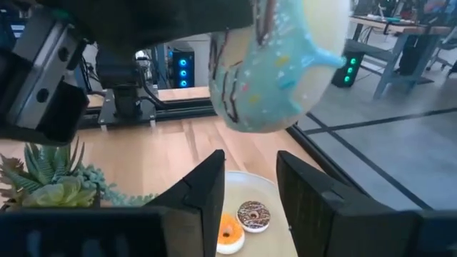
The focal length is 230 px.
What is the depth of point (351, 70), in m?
3.279
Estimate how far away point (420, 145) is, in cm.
219.7
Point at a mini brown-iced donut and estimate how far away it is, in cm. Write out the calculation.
Position in the image: (253, 214)
Edges: (237, 216), (270, 216)
Size in pixels = 270 − 237 = 33 px
True size ≈ 4.8 cm
Distance = focal length × true size ÷ size in pixels = 230 × 4.8 ÷ 33 = 33.5 cm
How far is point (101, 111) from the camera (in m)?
0.549
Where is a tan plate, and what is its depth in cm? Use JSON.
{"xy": [248, 188], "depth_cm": 38.5}
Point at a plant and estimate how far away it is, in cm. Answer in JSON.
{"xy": [64, 193], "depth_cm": 26.6}
